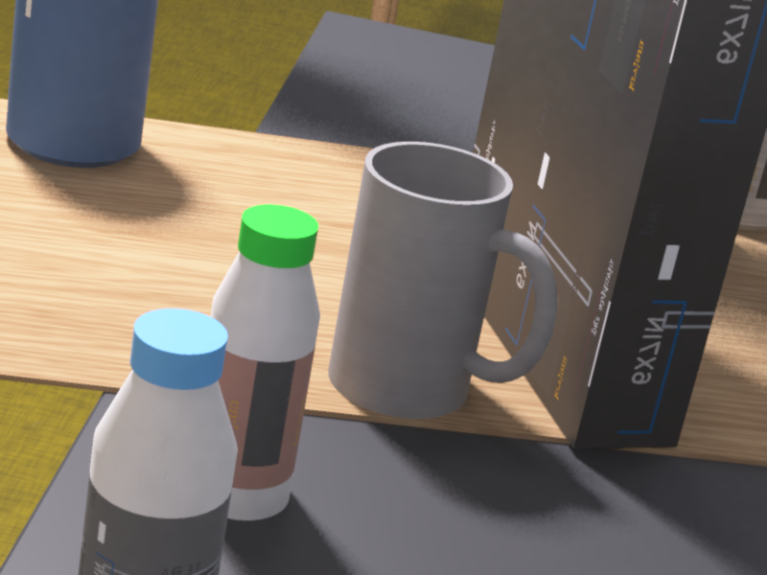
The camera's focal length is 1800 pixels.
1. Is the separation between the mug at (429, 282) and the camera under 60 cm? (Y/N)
N
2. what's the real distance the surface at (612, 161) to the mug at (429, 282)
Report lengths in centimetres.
Straight-line distance, the surface at (612, 161) to the mug at (429, 282): 9.6 cm.
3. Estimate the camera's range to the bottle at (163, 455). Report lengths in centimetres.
The bottle at (163, 455) is at a depth of 57.2 cm.
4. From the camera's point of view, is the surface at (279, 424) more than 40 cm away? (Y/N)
Y
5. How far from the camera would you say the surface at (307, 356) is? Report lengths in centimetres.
Looking through the camera, the surface at (307, 356) is about 70.9 cm away.
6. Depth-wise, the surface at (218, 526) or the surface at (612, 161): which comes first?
Between the surface at (218, 526) and the surface at (612, 161), the lens is nearest to the surface at (218, 526).
